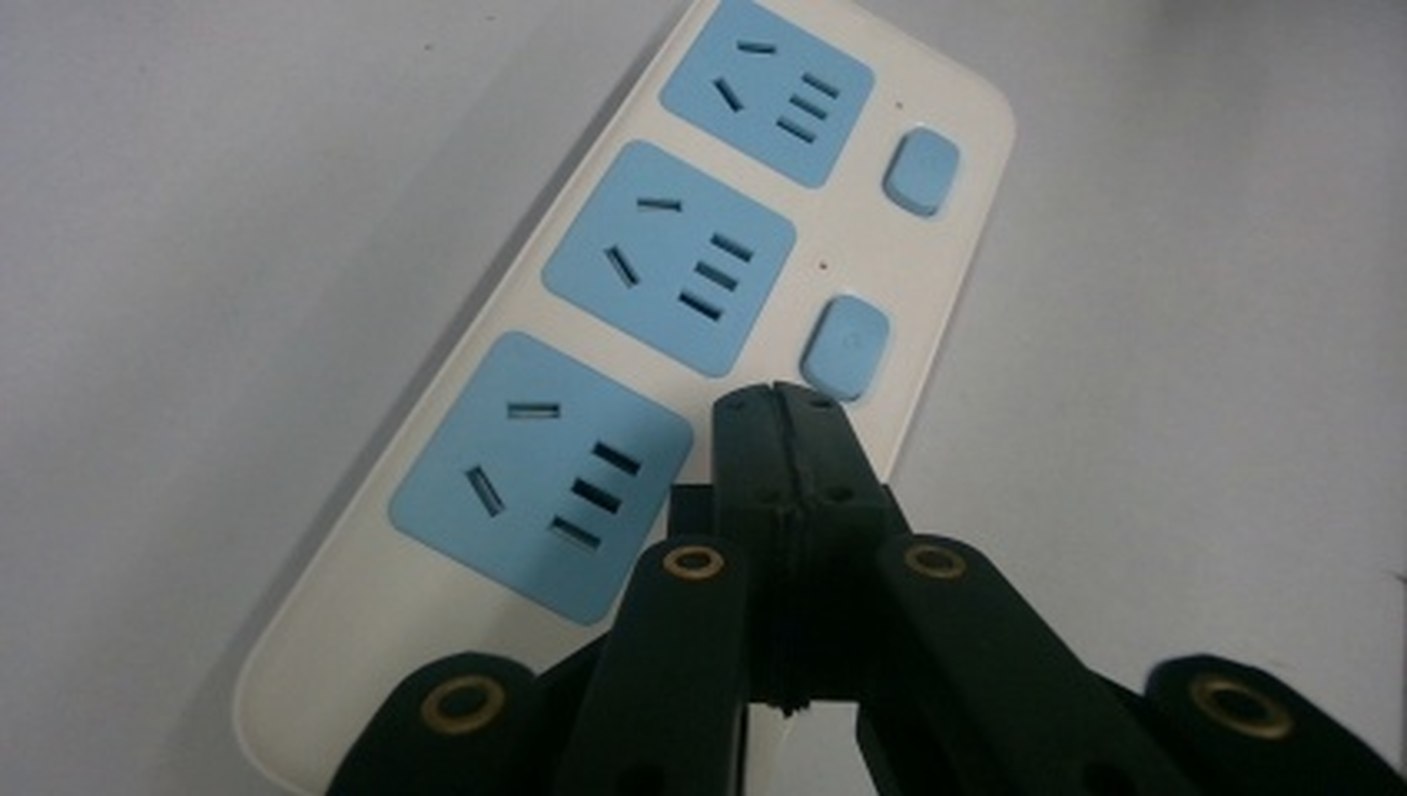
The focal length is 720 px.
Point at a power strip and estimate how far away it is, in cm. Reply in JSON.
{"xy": [744, 257], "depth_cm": 12.6}
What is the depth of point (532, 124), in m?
0.159
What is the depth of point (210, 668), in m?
0.117
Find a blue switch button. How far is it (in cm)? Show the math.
Pixel: (847, 339)
Opposite edges: (813, 331), (878, 364)
Span in the image = √((878 − 813)² + (364 − 331)²) = 73 px
Actual span ≈ 1.3 cm
Distance = focal length × actual span ÷ span in the image = 720 × 1.3 ÷ 73 = 12.8 cm
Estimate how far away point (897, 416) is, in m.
0.123
